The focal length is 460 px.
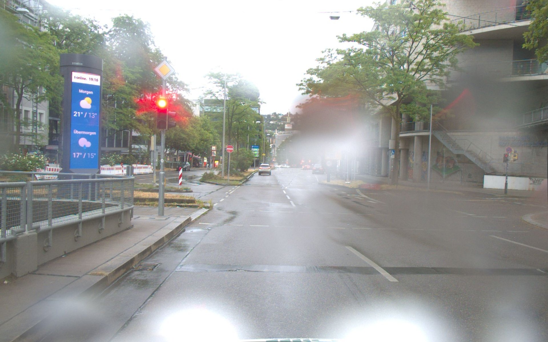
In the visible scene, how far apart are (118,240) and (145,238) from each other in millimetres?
529

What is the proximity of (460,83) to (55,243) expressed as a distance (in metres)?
40.5

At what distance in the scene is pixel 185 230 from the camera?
11338 mm

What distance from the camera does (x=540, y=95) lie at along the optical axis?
4087cm

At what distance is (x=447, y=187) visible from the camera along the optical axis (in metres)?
36.8

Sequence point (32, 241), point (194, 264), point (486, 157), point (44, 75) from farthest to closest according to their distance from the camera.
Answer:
point (486, 157) > point (44, 75) > point (194, 264) > point (32, 241)

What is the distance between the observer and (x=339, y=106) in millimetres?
44085

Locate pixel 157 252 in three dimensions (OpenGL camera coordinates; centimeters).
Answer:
(-222, -147, -845)

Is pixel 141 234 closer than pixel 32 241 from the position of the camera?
No

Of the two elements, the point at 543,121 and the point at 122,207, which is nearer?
the point at 122,207

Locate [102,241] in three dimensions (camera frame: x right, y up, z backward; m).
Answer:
(-3.19, -1.26, -8.33)

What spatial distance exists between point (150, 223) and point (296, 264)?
4761 mm

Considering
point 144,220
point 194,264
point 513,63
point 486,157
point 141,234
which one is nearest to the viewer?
point 194,264

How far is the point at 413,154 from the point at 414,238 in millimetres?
41635

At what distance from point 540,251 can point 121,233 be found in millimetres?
8348

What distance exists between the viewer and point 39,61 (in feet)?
97.3

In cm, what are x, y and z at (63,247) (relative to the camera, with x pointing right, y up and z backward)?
(-322, -113, -690)

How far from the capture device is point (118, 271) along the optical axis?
20.5 ft

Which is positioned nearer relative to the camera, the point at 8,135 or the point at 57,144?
the point at 8,135

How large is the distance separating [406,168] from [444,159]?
8.91m

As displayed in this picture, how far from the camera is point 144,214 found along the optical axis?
45.8 feet

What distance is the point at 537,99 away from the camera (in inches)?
1634

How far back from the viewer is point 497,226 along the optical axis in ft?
43.8
